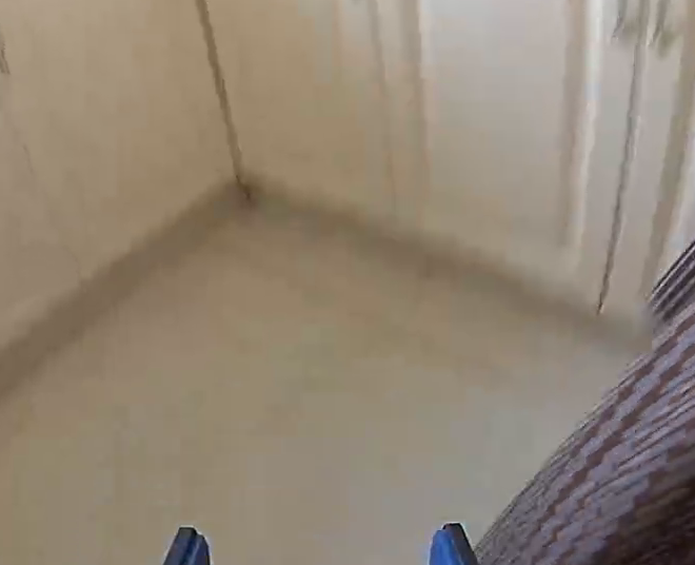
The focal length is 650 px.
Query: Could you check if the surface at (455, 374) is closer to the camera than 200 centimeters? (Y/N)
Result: Y
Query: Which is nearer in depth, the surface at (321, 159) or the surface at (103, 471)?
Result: The surface at (103, 471)
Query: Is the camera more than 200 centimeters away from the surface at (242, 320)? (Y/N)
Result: N
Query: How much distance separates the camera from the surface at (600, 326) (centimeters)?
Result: 96.9 centimeters
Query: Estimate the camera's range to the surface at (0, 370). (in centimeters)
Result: 105.1 centimeters
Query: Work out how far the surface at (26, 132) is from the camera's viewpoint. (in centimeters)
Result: 95.6 centimeters
